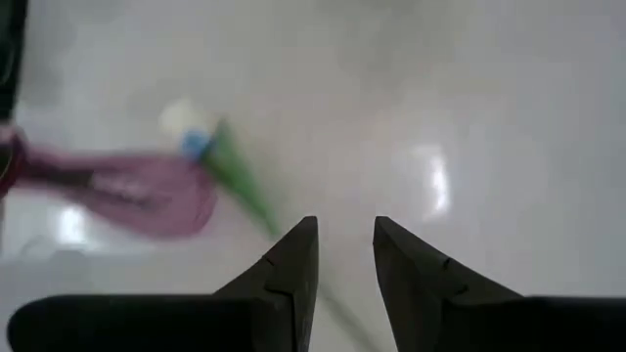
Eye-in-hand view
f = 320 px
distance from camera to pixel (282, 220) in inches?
9.9 inches

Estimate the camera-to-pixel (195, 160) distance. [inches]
10.8 inches

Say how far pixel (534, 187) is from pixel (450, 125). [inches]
2.9 inches

